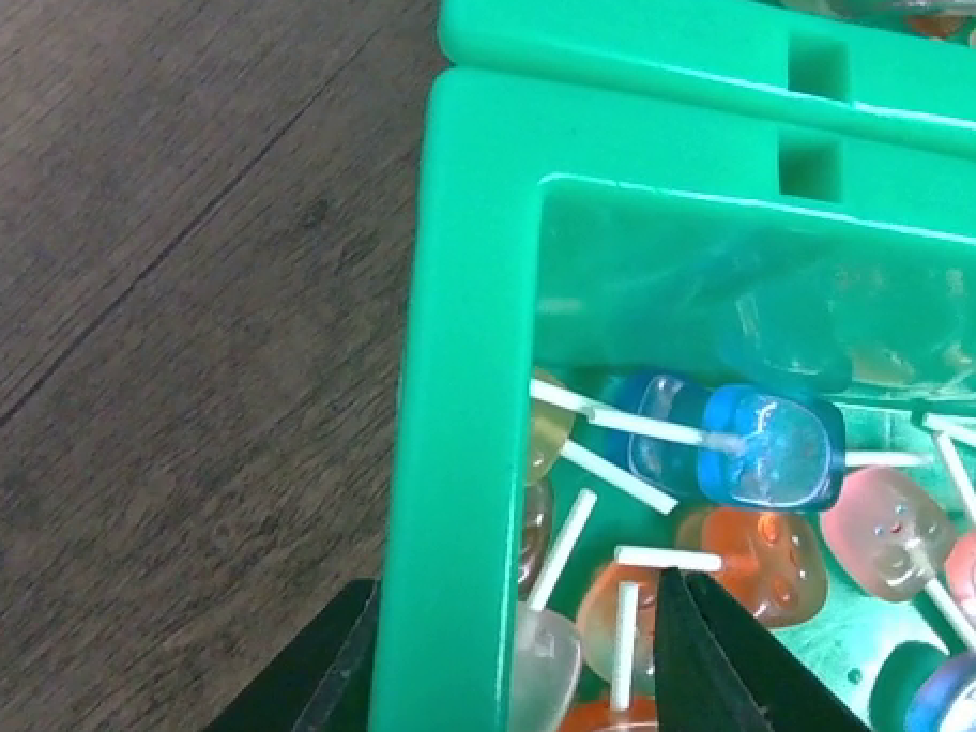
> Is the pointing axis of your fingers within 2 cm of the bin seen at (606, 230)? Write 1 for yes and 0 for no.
0
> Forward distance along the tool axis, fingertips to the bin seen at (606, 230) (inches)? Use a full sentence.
Projected onto the approach axis, the distance from the fingertips to the bin seen at (606, 230) comes to 0.2 in.
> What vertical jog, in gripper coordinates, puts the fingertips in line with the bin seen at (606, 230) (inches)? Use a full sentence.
The TCP, moving up or down in the end effector's frame to center on the bin seen at (606, 230), needs to go 1.8 in up.
